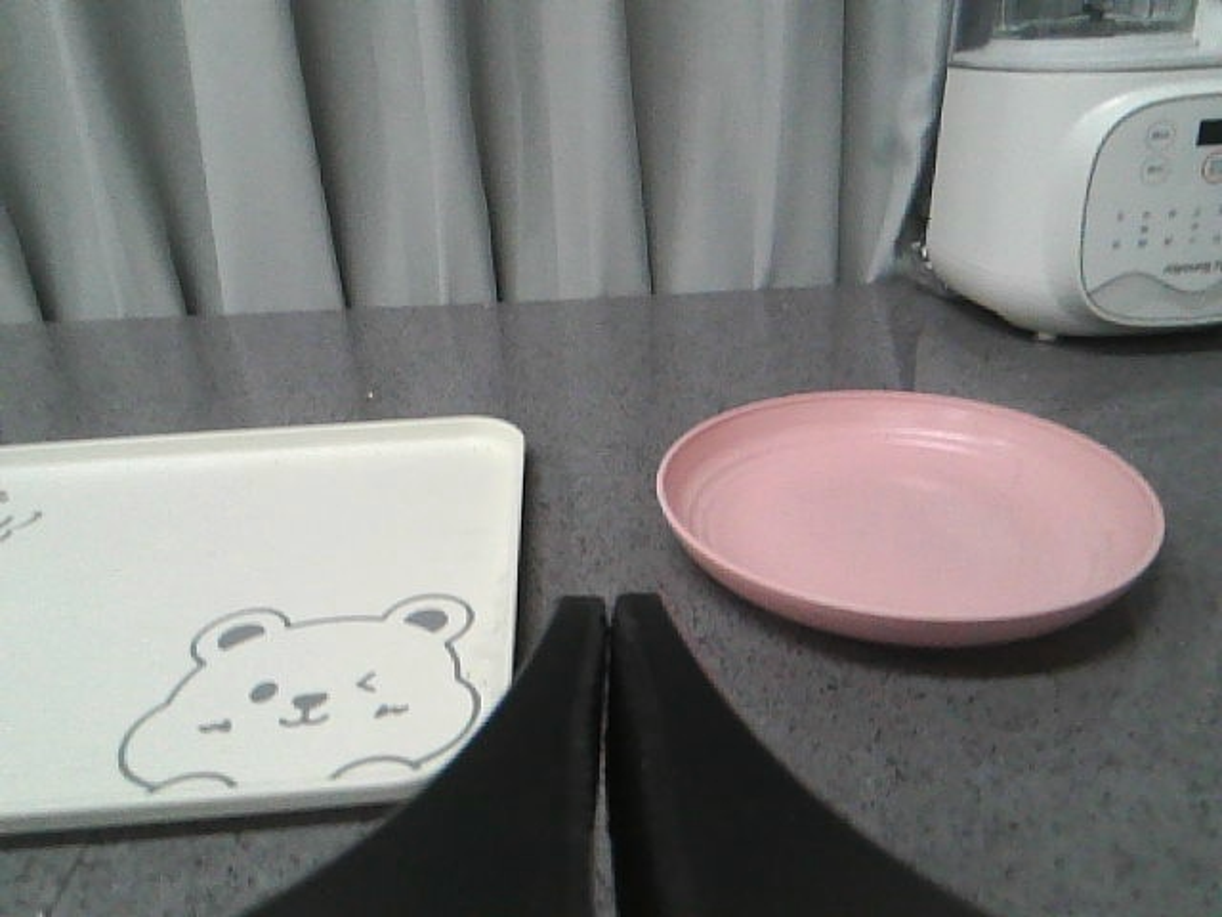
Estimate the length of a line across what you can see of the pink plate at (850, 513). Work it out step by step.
Physical size ≈ 18.7 cm
Opposite edges: (659, 496), (1159, 541)
Size in pixels = √((1159 − 659)² + (541 − 496)²) = 502 px
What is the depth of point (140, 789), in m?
0.290
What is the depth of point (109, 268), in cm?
77.5
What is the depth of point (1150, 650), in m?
0.333
